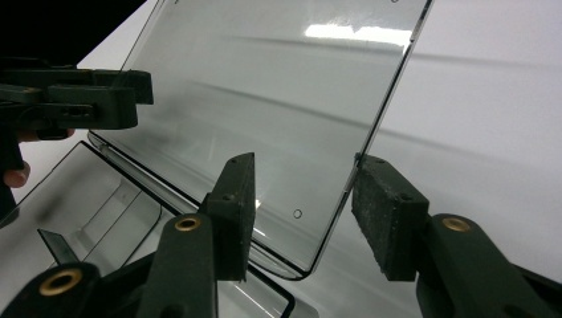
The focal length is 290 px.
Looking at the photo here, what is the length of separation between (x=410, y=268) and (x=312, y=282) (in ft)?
0.22

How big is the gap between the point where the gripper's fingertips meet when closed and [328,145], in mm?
56

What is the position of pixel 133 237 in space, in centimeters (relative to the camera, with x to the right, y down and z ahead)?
(-9.5, 5.1, 18.4)

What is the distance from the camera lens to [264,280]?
0.264 ft

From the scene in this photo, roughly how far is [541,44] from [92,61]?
1.536 ft

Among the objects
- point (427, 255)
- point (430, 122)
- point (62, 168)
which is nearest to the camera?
point (427, 255)

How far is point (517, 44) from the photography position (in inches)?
6.25

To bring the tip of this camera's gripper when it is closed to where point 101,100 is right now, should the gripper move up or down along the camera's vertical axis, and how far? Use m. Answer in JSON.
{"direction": "up", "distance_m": 0.036}

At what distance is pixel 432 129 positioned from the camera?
0.15m

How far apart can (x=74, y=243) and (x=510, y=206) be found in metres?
0.26

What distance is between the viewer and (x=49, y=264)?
19.8cm

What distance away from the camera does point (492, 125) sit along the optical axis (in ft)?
0.46

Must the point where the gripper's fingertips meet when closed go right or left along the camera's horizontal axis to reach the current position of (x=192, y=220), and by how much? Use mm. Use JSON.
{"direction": "left", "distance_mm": 30}

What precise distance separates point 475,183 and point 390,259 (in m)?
0.08

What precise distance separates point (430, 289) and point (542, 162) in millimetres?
103

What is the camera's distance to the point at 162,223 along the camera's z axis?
182mm

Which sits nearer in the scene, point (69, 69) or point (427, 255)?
point (427, 255)

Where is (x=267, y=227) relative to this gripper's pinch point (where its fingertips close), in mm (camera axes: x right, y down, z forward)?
(-16, 28, 34)

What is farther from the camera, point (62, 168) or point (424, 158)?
point (62, 168)

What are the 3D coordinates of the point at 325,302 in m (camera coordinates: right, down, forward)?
(0.019, 0.062, 0.124)

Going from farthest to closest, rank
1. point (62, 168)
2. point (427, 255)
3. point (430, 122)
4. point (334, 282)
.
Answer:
point (62, 168)
point (430, 122)
point (334, 282)
point (427, 255)

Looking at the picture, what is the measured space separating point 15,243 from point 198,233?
19.1 cm

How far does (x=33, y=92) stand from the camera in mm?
143

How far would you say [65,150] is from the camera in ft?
0.94

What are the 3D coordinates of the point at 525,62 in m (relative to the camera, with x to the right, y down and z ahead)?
(0.129, -0.050, 0.151)

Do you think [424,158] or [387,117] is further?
[387,117]

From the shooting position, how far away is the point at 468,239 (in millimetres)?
61
